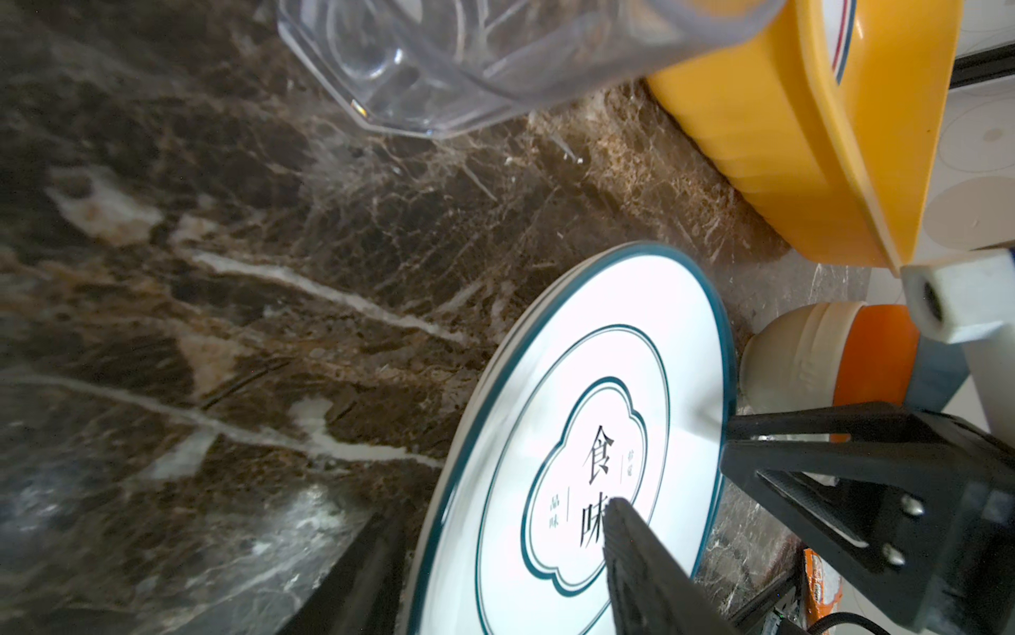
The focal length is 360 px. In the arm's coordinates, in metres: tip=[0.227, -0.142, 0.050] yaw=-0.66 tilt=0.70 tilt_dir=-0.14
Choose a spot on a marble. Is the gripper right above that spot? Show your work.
Marble: at (273, 276)
Spot straight below the gripper: (469, 494)
Offset right in the image ≈ -0.042 m
Offset up in the image ≈ 0.061 m
Image right, in the arm's axes = (cos(yaw), sin(yaw)) = (cos(-0.66), sin(-0.66)) = (0.790, -0.613)
Image up, in the arm's axes = (-sin(yaw), cos(yaw)) = (0.613, 0.790)
Move = offset right × image right + offset up × image up = -0.042 × (0.790, -0.613) + 0.061 × (0.613, 0.790) = (0.004, 0.074) m
New position = tip + move = (0.227, -0.142) + (0.004, 0.074) = (0.231, -0.068) m
Distance to move = √(0.004² + 0.074²) = 0.074 m
Lined up (within 0.02 m)? 0.074 ≥ 0.02, so no
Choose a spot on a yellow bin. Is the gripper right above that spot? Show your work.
Yellow bin: at (812, 109)
Spot straight below the gripper: (469, 494)
Offset right in the image ≈ 0.127 m
Offset up in the image ≈ 0.118 m
Image right, in the arm's axes = (cos(yaw), sin(yaw)) = (cos(-0.66), sin(-0.66)) = (0.790, -0.613)
Image up, in the arm's axes = (-sin(yaw), cos(yaw)) = (0.613, 0.790)
Move = offset right × image right + offset up × image up = 0.127 × (0.790, -0.613) + 0.118 × (0.613, 0.790) = (0.173, 0.015) m
New position = tip + move = (0.227, -0.142) + (0.173, 0.015) = (0.400, -0.127) m
Distance to move = √(0.173² + 0.015²) = 0.174 m
Lined up (within 0.02 m)? 0.174 ≥ 0.02, so no
